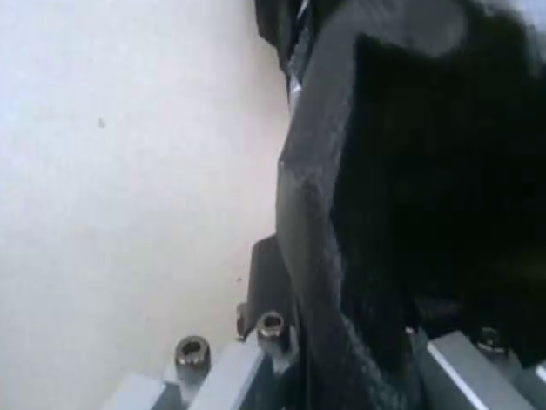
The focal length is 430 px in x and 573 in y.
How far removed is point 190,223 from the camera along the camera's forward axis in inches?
14.76

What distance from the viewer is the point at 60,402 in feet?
1.46

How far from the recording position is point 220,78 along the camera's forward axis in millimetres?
330

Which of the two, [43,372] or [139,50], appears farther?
[43,372]

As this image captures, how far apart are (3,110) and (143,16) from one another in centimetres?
12.5

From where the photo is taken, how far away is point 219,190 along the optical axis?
36.5 cm

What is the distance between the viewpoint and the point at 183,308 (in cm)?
40.7

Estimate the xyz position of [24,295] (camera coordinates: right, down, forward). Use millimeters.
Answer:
(-227, 62, 395)

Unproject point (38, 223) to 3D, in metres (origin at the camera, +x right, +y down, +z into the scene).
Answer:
(-0.201, 0.012, 0.369)

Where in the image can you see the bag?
[492,163]

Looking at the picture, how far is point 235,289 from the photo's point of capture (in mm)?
399

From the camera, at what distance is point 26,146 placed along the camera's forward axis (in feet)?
1.12

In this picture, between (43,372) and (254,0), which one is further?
(43,372)

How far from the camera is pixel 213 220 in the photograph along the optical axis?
0.38 meters

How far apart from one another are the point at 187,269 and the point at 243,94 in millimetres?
135

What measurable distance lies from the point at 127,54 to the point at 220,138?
85 millimetres

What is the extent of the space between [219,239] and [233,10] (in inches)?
5.89
